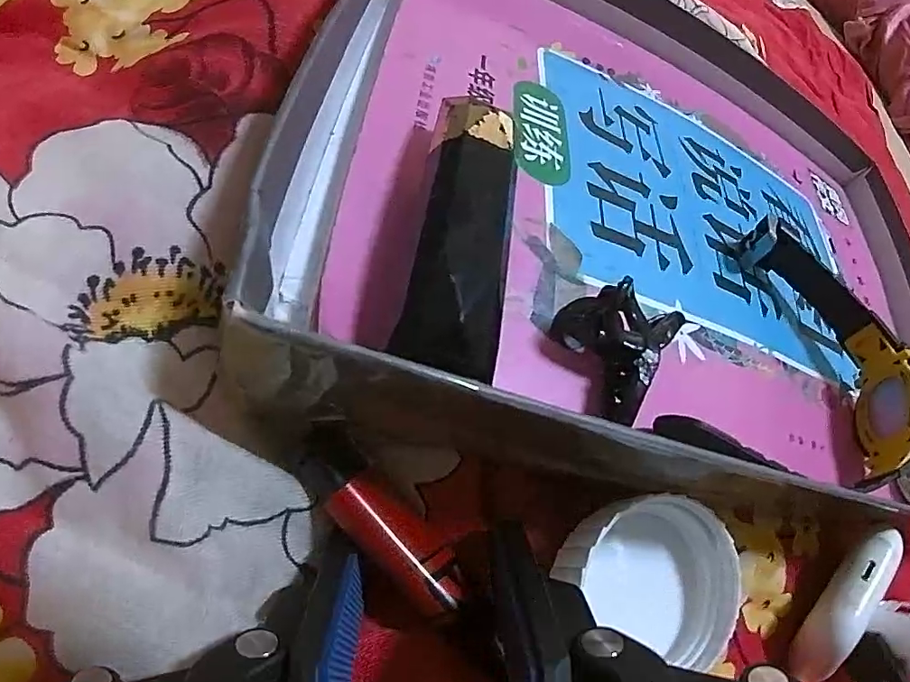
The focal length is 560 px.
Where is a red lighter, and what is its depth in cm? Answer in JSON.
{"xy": [389, 541], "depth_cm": 9.8}
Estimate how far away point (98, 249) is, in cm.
9.5
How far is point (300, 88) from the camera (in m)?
0.098
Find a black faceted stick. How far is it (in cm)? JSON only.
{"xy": [461, 253], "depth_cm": 10.5}
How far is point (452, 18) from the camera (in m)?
0.170
